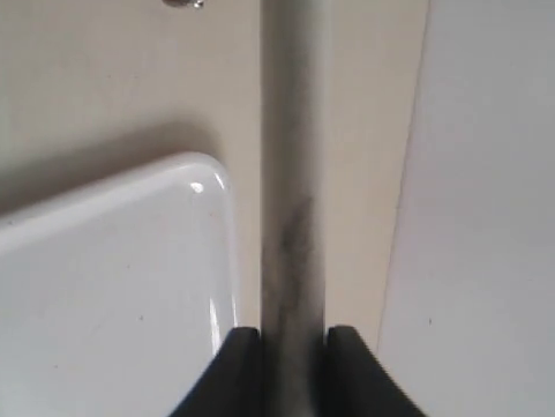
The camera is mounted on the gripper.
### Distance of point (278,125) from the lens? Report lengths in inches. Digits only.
4.1

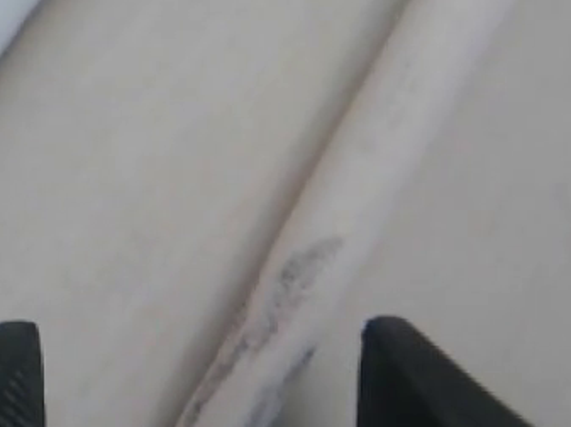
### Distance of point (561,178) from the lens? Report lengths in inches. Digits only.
5.6

